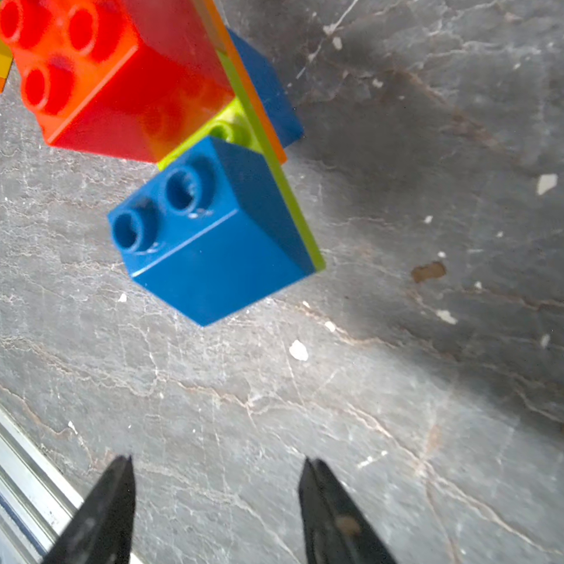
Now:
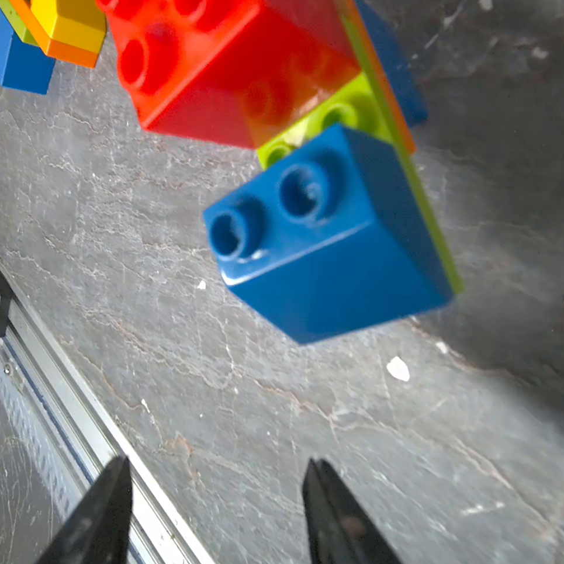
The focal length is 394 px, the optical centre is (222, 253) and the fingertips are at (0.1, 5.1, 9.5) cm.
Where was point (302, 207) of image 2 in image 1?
[183, 201]
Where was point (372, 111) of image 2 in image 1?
[246, 129]
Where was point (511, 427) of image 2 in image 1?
[386, 385]
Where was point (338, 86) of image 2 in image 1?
[218, 109]
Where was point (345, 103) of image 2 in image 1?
[223, 122]
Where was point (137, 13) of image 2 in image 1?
[36, 46]
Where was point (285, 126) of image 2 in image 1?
[178, 142]
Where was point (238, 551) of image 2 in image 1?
[174, 554]
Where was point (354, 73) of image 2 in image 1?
[230, 99]
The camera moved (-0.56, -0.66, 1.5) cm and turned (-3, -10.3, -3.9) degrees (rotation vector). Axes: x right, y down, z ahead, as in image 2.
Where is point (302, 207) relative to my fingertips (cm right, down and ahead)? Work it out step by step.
Same point in image 1: (183, 201)
Lens distortion: small
Corrected for the turn = (183, 201) rotated by (3, 10.3, 3.9) degrees = (258, 180)
Shift in x = 258 − 302 = -44 px
Pixels from centre = 258 − 222 = 36 px
Depth = (focal length × move right − pixels from centre × move ahead) / shift = (394 × (-0.56) − 36 × 1.5) / (-44) = (-220.64 − 54) / (-44) = -274.64 / (-44) = 6.2 cm
Right of the camera = (x − centre x) × depth / focal length = (302 − 222) × 6.2 / 394 = 1.3 cm
Down from the camera = (y − centre y) × depth / focal length = (207 − 253) × 6.2 / 394 = -0.7 cm
Offset = (right, down, depth) − fingertips = (1.3, -0.7, 6.2) − (0.1, 5.1, 9.5) = (1.2, -5.8, -3.3) cm
Would the fingertips close on that exact spot? no
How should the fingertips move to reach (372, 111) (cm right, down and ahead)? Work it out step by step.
Same point in image 1: (246, 129)
Lens distortion: small
Corrected for the turn = (246, 129) rotated by (3, 10.3, 3.9) degrees = (329, 106)
Shift in x = 329 − 372 = -43 px
Pixels from centre = 329 − 222 = 107 px
Depth = (focal length × move right − pixels from centre × move ahead) / shift = (394 × (-0.56) − 107 × 1.5) / (-43) = (-220.64 − 160.5) / (-43) = -381.14 / (-43) = 8.9 cm
Right of the camera ≈ 3.4 cm
Down from the camera ≈ -3.0 cm
Offset = (right, down, depth) − fingertips = (3.4, -3.0, 8.9) − (0.1, 5.1, 9.5) = (3.3, -8.1, -0.6) cm
Would the fingertips close on that exact spot? no
